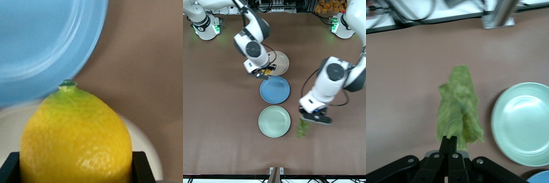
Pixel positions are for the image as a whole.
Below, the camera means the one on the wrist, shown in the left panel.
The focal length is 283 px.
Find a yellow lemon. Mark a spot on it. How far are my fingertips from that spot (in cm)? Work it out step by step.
Where the fingertips would meet: pixel (77, 162), depth ~ 16.4 cm
Yellow lemon: pixel (77, 160), depth ~ 12.0 cm
Ahead = object depth - fingertip depth = 12.0 - 16.4 = -4.4 cm
Right of the fingertips ~ 0.3 cm
Down from the fingertips ~ -1.6 cm
Total distance = sqrt(ahead**2 + right**2 + down**2) = sqrt((-4.4)**2 + 0.3**2 + (-1.6)**2) = 4.7 cm
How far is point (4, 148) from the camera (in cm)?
28.0
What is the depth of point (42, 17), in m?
0.23
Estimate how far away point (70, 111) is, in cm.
13.2
